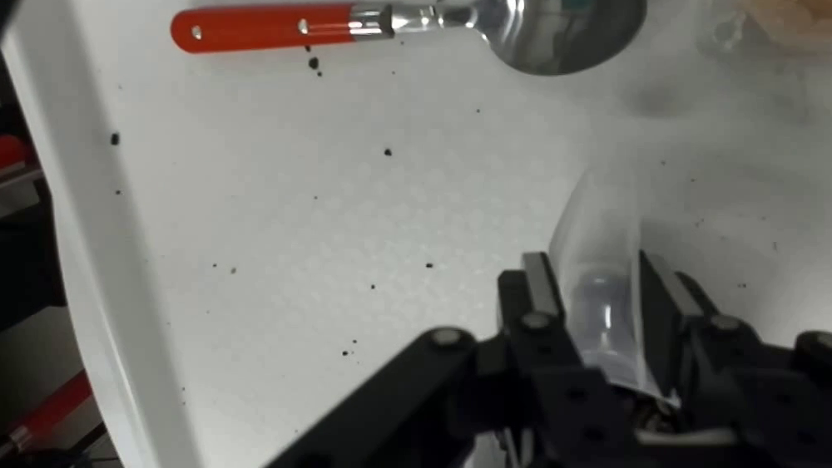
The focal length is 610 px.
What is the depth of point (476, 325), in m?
0.275
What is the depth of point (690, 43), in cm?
20.1
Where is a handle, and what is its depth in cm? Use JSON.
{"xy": [279, 26], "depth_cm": 23.2}
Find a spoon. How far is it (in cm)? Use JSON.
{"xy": [557, 11], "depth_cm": 18.9}
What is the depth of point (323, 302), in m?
0.298
